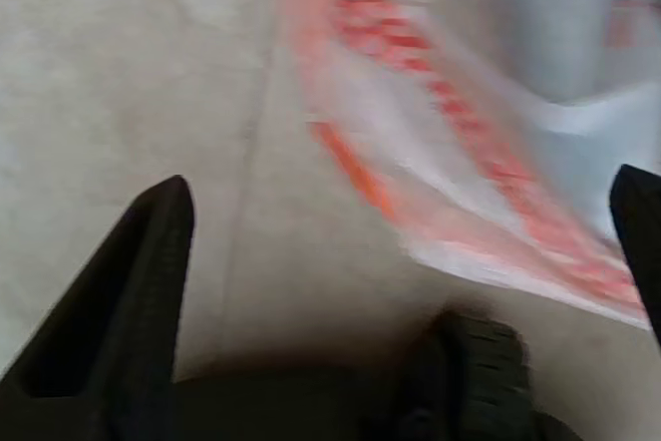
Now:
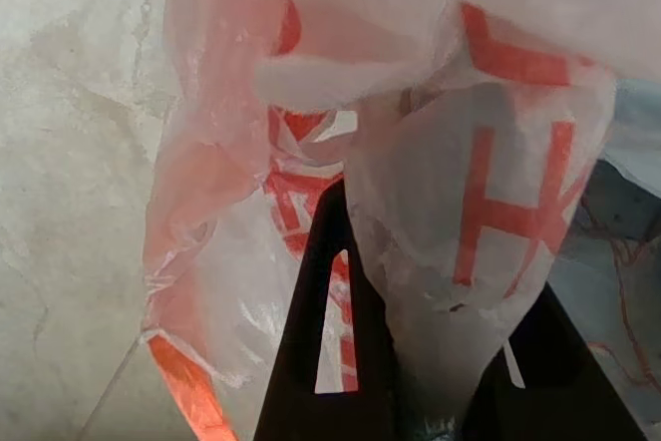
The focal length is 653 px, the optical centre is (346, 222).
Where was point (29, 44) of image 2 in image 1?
out of view
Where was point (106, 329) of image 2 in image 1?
[209, 207]
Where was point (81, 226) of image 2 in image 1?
[157, 103]
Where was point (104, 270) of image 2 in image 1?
[190, 145]
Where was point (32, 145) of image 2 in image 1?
[94, 31]
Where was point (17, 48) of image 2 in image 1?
out of view
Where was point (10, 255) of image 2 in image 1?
[109, 149]
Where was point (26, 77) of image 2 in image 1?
out of view
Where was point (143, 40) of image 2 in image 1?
out of view
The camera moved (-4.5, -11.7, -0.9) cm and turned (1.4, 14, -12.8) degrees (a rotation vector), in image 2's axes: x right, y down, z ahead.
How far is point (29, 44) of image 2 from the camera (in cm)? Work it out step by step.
In image 1: out of view, so can't triangulate
Depth by eye ~ 36.6 cm
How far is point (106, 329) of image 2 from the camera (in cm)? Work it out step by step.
In image 1: (209, 207)
Lens distortion: small
Corrected for the turn = (209, 207) rotated by (-1.4, -14, 12.8) degrees = (37, 171)
Parallax in y = 171 - 329 = -158 px
Pixels from centre = 171 - 222 = -51 px
Depth = (focal length * move down - pixels from centre * move ahead) / parallax = (653 * (-11.7) - (-51) * (-0.9)) / (-158) = (-7640.1 - 45.9) / (-158) = -7686 / (-158) = 48.6 cm
